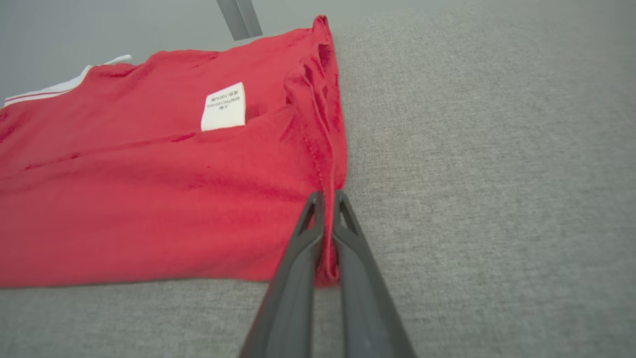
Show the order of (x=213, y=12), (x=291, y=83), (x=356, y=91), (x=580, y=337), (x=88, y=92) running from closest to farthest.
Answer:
(x=580, y=337), (x=291, y=83), (x=356, y=91), (x=88, y=92), (x=213, y=12)

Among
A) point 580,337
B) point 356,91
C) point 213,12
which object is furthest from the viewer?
point 213,12

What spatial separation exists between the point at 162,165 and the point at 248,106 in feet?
0.223

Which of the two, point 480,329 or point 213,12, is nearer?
point 480,329

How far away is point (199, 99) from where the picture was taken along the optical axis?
18.8 cm

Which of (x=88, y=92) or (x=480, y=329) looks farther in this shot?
(x=88, y=92)

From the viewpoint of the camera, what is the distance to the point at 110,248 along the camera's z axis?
4.72 inches

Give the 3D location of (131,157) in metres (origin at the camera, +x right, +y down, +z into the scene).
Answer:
(-0.116, -0.013, 0.150)

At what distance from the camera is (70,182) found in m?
0.151

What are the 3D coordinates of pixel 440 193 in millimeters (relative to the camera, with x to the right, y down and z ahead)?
(58, 7, 114)

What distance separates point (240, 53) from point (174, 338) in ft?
0.756

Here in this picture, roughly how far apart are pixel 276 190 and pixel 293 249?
5.2 cm

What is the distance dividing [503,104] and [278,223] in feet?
0.479

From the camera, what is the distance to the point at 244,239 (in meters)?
0.110

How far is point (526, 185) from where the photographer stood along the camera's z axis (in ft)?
0.358

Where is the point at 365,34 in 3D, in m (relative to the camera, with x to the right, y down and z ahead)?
(0.046, -0.137, 0.230)

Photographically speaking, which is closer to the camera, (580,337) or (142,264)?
(580,337)

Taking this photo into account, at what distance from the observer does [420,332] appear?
0.085 m

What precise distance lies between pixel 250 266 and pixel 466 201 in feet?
0.328

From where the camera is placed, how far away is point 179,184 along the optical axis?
5.36 inches

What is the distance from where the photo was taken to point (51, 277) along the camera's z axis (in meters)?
0.119

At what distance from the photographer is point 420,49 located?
19.4cm

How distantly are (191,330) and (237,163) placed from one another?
0.260ft
